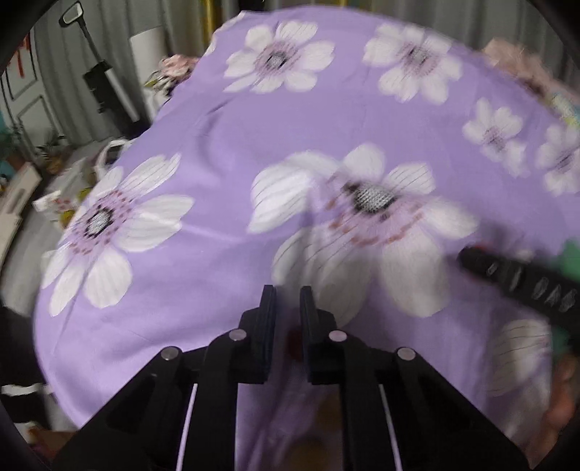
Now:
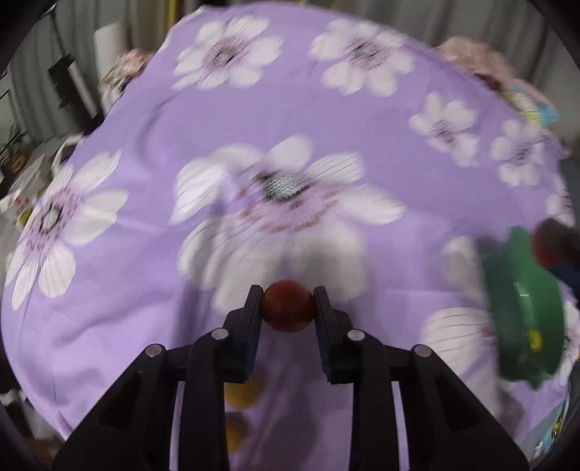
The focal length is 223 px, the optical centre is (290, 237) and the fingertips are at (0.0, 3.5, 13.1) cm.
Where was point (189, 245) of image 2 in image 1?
[283, 257]
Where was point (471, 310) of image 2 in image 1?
[531, 322]
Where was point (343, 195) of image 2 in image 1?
[426, 208]
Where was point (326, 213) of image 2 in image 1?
[412, 227]
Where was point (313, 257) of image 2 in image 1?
[401, 271]
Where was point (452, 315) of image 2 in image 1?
[516, 327]
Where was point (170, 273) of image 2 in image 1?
[253, 287]
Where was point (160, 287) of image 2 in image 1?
[240, 302]
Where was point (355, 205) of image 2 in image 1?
[437, 219]
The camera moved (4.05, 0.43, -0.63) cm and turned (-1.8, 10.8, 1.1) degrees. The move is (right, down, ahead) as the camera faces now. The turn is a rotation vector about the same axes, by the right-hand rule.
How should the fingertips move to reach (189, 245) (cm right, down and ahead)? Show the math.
In image 1: (283, 257)
Lens distortion: too large to triangulate
Depth ≈ 14.7 cm
Right of the camera ≈ -7.2 cm
Down from the camera ≈ 0.6 cm
Offset = (right, down, depth) - fingertips = (-7.2, 0.6, 14.7) - (0.0, 3.5, 13.1) = (-7.2, -2.9, 1.6) cm
Between the fingers? no
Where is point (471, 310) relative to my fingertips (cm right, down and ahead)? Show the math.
In image 1: (531, 322)
Lens distortion: too large to triangulate
Depth ≈ 15.5 cm
Right of the camera ≈ 17.6 cm
Down from the camera ≈ 7.2 cm
Offset = (right, down, depth) - fingertips = (17.6, 7.2, 15.5) - (0.0, 3.5, 13.1) = (17.6, 3.7, 2.4) cm
Between the fingers? no
